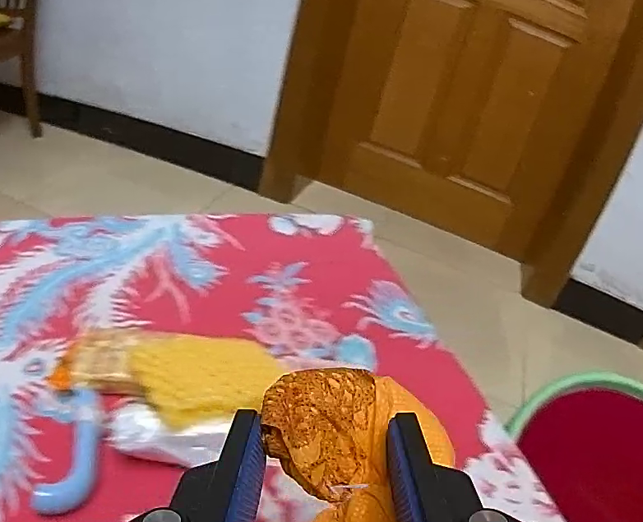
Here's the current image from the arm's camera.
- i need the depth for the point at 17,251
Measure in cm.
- Around 34.7 cm
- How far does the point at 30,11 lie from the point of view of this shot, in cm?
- Around 137.9 cm
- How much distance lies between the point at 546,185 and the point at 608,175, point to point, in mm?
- Around 298 mm
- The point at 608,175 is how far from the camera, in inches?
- Around 47.5 in
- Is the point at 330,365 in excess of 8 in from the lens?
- Yes
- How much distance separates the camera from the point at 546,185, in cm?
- Around 149.8 cm
